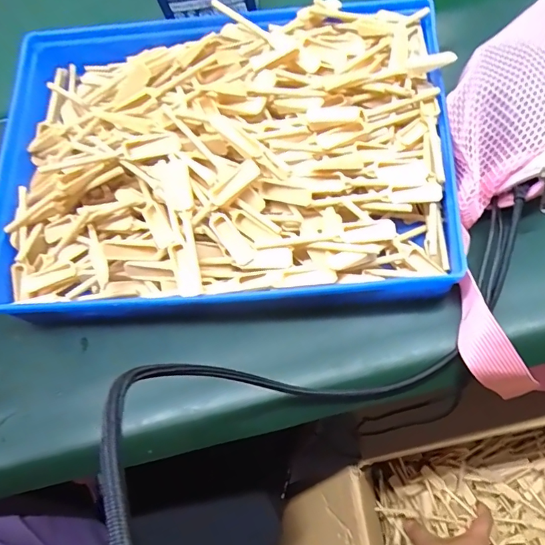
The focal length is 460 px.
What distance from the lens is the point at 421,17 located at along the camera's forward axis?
35.4 cm

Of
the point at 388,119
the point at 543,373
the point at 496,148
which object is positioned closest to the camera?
the point at 496,148

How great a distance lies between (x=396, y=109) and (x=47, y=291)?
26.9cm

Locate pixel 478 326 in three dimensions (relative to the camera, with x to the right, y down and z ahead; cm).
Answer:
(13.1, 3.4, 26.9)

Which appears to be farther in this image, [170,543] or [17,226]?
[170,543]

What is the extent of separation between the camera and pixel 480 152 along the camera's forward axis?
0.286 m

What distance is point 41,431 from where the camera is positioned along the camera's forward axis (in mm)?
351

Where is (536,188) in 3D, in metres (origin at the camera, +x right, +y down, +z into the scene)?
(0.174, -0.055, 0.282)

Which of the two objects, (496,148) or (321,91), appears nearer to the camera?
(496,148)

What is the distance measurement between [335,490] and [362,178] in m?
0.314

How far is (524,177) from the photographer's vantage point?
28.1 centimetres

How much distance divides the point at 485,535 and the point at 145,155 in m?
0.543

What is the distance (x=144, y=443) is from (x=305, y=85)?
0.270m

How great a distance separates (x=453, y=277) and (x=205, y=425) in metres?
0.189

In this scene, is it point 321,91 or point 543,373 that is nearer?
point 321,91

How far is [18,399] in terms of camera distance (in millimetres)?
350

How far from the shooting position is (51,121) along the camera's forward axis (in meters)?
0.395

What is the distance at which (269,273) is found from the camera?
298mm

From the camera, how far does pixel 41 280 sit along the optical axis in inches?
13.50

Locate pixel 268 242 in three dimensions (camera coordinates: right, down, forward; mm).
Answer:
(0, -17, 301)

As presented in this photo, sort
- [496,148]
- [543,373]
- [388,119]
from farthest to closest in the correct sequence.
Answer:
[543,373], [388,119], [496,148]

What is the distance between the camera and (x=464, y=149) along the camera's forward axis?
0.292m

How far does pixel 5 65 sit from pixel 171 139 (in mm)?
502
